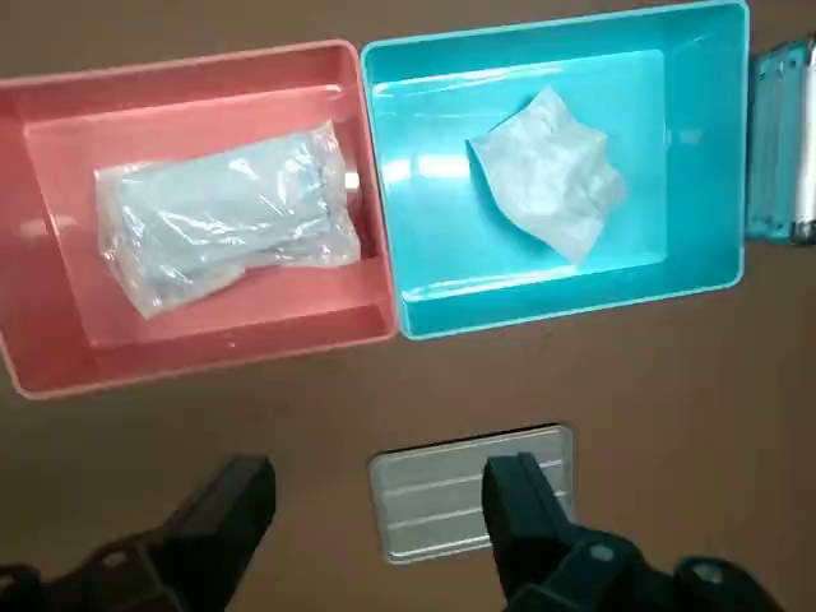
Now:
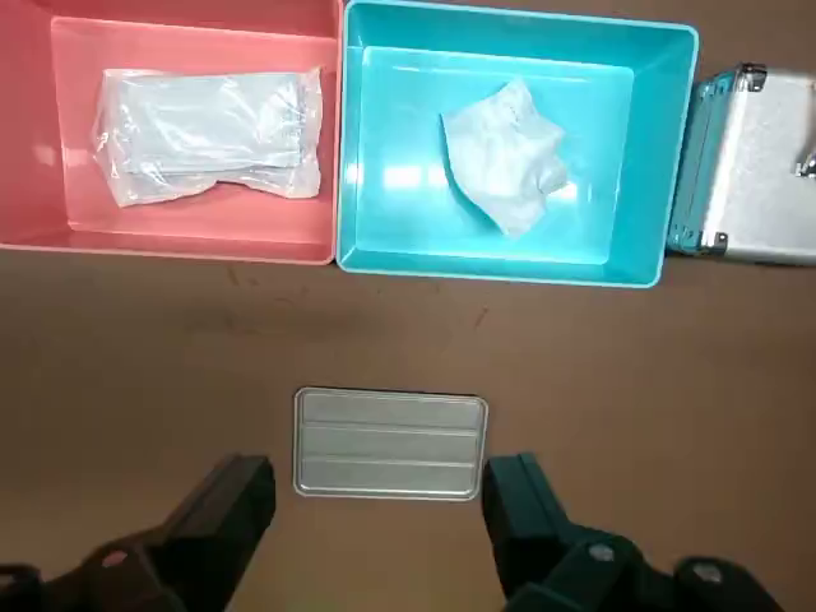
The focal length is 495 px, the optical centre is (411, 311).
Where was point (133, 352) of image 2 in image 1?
[187, 460]
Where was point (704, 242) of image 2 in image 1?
[798, 232]
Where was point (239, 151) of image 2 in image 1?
[261, 229]
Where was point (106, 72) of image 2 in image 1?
[97, 173]
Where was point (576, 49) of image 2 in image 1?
[605, 42]
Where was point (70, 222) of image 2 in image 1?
[91, 340]
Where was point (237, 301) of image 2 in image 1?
[288, 383]
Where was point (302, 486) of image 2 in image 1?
[393, 554]
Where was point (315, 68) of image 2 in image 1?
[327, 120]
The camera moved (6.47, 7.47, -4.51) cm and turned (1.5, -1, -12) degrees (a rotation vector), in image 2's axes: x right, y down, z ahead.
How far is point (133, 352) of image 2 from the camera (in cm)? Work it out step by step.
Same point in image 1: (187, 460)
Lens distortion: small
Corrected for the turn = (187, 460) rotated by (-1.5, 1, 12) degrees = (168, 424)
Shift in y = 424 - 352 = 72 px
Pixels from centre = 424 - 311 = 113 px
Depth = (focal length * move down - pixels from centre * move ahead) / shift = (495 * 7.47 - 113 * (-4.51)) / 72 = (3697.65 - (-509.63)) / 72 = 4207.28 / 72 = 58.4 cm
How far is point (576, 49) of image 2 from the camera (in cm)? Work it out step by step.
Same point in image 1: (605, 42)
Lens distortion: small
Corrected for the turn = (605, 42) rotated by (-1.5, 1, 12) degrees = (663, 103)
Shift in x = 663 - 576 = 87 px
Pixels from centre = 663 - 411 = 252 px
Depth = (focal length * move right - pixels from centre * move ahead) / shift = (495 * 6.47 - 252 * (-4.51)) / 87 = (3202.65 - (-1136.52)) / 87 = 4339.17 / 87 = 49.9 cm
